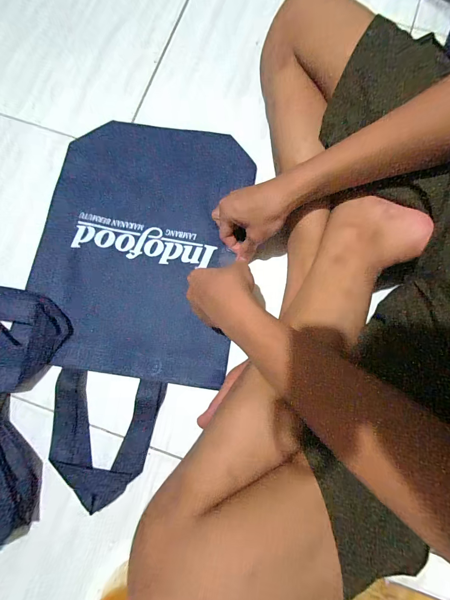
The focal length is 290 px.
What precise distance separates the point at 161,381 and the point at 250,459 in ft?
0.604

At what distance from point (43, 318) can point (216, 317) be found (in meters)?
0.270

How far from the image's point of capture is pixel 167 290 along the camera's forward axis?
43.5 centimetres

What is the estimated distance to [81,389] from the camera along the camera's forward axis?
408 mm

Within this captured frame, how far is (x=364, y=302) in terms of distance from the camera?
1.041ft

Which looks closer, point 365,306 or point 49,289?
point 365,306

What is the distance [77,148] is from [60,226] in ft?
0.433

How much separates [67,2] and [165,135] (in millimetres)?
370

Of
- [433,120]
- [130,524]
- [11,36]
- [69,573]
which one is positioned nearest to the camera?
[433,120]

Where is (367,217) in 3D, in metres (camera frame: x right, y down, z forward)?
(0.168, -0.097, 0.347)

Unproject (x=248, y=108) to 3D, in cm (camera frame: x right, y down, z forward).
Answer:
(3.9, -31.5, 48.5)

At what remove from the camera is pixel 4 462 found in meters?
0.382

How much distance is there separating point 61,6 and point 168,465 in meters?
0.829

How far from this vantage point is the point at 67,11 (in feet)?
1.839

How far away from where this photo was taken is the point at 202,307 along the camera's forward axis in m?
0.342

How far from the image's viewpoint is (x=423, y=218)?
33.1 centimetres

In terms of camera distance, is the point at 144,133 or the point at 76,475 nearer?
the point at 76,475

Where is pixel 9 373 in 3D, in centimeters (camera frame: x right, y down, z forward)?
(-29.7, 10.2, 40.7)

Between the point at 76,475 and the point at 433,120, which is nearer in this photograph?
the point at 433,120

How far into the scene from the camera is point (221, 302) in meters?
0.316

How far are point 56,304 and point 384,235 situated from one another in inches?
17.42

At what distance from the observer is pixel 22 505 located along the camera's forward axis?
36.9cm

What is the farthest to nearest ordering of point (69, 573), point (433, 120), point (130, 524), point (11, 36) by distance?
point (11, 36), point (69, 573), point (130, 524), point (433, 120)
